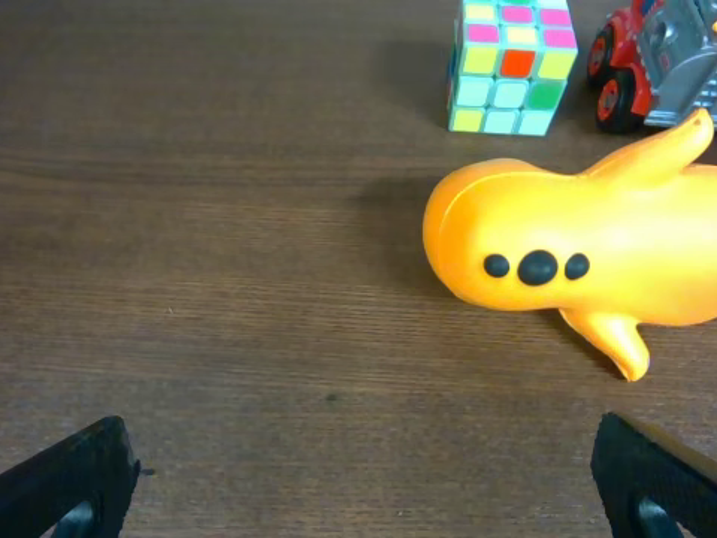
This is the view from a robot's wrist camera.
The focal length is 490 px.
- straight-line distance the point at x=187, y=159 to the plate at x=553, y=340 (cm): not in this picture
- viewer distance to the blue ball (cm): no blue ball visible
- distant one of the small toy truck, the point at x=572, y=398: small toy truck
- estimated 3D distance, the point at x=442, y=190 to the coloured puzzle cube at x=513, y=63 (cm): 10.0
